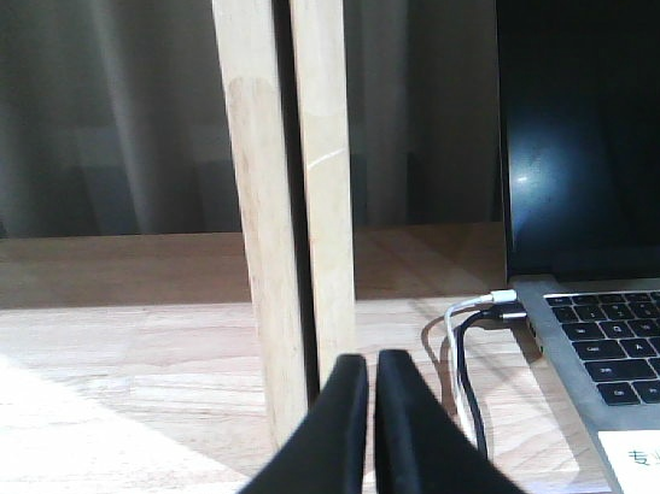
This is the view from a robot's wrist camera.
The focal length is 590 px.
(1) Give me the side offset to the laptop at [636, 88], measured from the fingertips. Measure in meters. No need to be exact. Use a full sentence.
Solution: Seen from the wrist camera, the laptop at [636, 88] is offset from the fingertips by 0.20 meters to the right.
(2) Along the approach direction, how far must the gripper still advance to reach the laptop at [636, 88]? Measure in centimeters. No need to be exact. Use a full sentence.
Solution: In the gripper's forward direction, the gap from the tips to the laptop at [636, 88] measures 35 centimeters.
